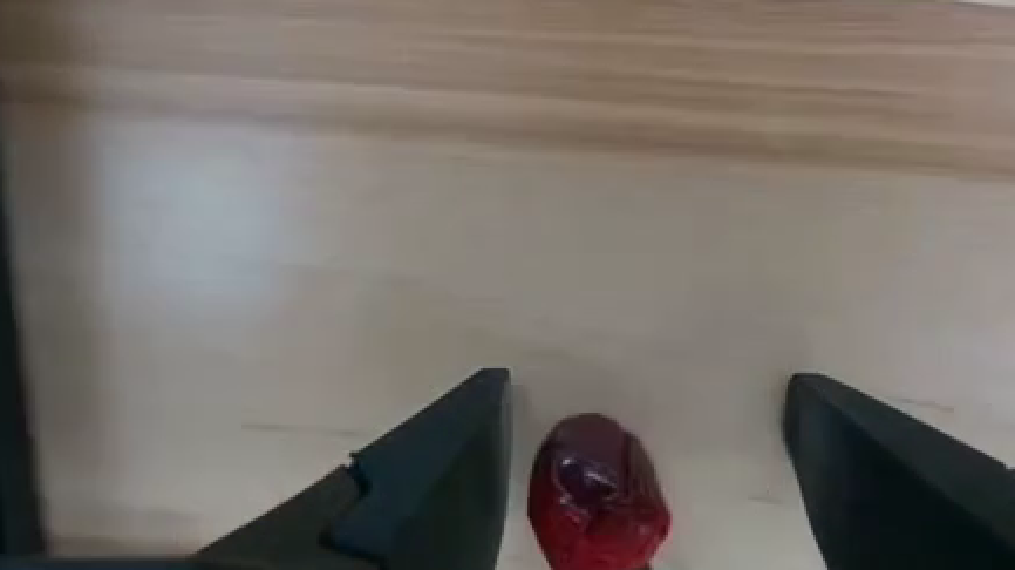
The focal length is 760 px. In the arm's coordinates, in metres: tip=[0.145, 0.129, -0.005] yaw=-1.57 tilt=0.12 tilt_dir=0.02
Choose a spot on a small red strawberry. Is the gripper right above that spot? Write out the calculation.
Small red strawberry: pixel (596, 503)
Where the gripper would land: (653, 392)
Error right in the image ≈ -0.008 m
Error up in the image ≈ -0.011 m
Image right, in the arm's axes = (cos(yaw), sin(yaw)) = (cos(-1.57), sin(-1.57)) = (0.001, -1.000)
Image up, in the arm's axes = (-sin(yaw), cos(yaw)) = (1.000, 0.001)
Move = error right * image right + error up * image up = -0.008 * (0.001, -1.000) + (-0.011) * (1.000, 0.001) = (-0.011, 0.008) m
Target = tip + move = (0.145, 0.129) + (-0.011, 0.008) = (0.134, 0.137) m
Length of the move = sqrt((-0.011)^2 + 0.008^2) = 0.014 m
Lined up (within 0.02 m)? 0.014 < 0.02, so yes
